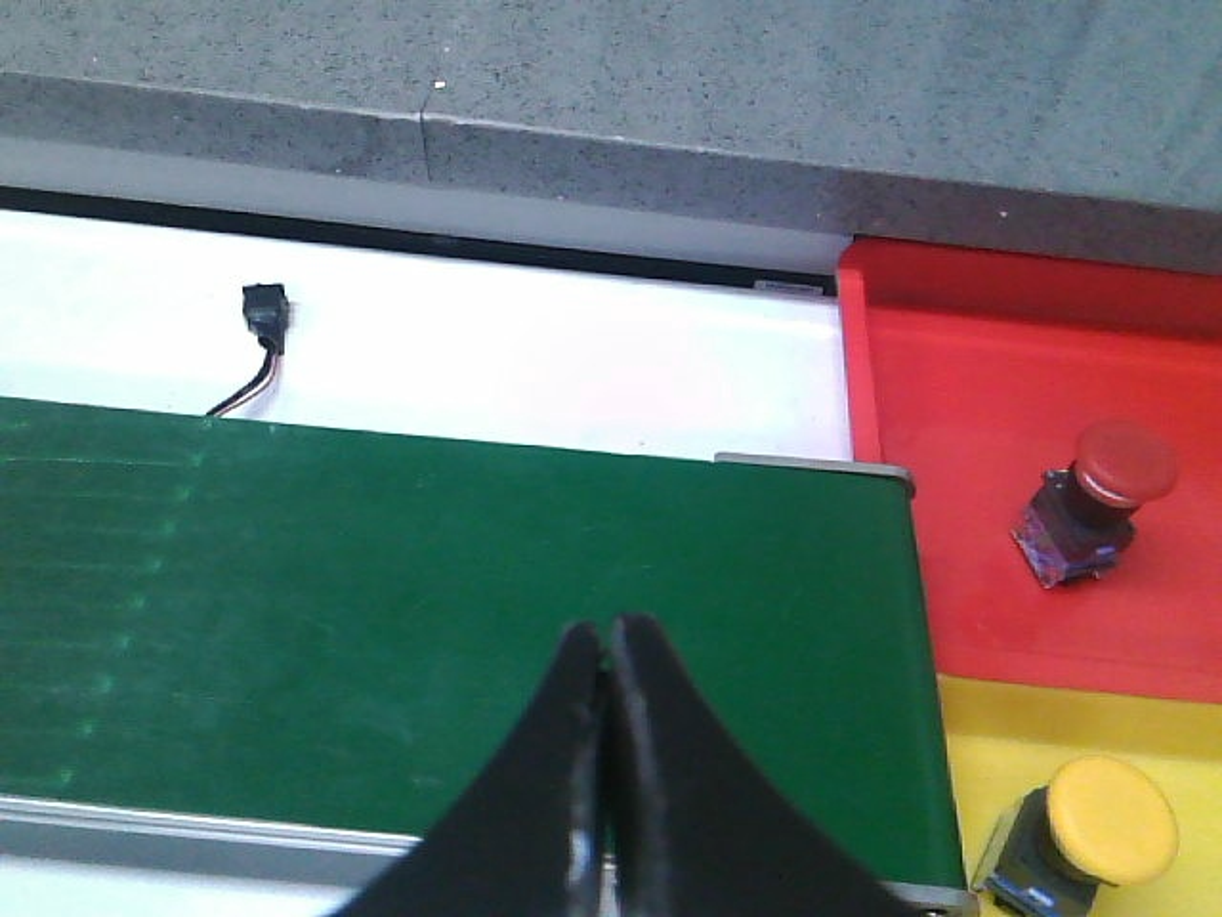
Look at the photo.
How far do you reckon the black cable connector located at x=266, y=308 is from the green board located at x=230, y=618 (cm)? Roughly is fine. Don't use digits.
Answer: Twenty-one centimetres
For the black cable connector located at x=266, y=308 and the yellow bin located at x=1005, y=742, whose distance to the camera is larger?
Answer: The black cable connector
